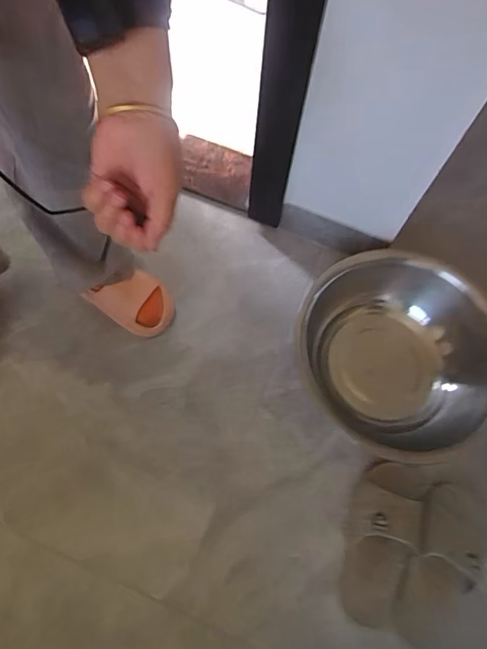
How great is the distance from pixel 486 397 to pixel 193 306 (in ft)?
1.875

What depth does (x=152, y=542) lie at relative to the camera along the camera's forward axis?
0.689 m

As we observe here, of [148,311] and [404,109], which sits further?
[148,311]

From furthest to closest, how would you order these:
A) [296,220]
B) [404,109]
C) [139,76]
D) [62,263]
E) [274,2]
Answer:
[296,220]
[62,263]
[404,109]
[274,2]
[139,76]

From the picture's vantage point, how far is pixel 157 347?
0.816m

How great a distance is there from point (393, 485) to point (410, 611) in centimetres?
18.8

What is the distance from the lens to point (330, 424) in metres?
0.773

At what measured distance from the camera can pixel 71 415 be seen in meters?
0.763

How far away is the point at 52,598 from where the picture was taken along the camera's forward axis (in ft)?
2.153

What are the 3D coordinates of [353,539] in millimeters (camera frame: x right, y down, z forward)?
(186, 365, 697)

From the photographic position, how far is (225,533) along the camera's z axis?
2.300 feet

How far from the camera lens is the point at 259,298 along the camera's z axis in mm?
849

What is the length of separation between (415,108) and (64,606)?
921 millimetres

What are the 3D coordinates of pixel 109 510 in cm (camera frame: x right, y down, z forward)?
(-23.2, 32.1, 70.7)

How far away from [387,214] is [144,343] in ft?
1.739

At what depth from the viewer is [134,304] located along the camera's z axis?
2.630 feet

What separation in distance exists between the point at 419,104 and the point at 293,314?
0.417 m

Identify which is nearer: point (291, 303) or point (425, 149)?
point (425, 149)

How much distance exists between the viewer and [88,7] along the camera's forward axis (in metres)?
0.255

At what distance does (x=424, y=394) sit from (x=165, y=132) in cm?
70.7

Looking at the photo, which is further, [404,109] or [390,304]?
[390,304]

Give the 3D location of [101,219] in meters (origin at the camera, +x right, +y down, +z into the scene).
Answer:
(-0.118, -0.087, 0.339)

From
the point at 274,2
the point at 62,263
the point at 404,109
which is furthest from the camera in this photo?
the point at 62,263
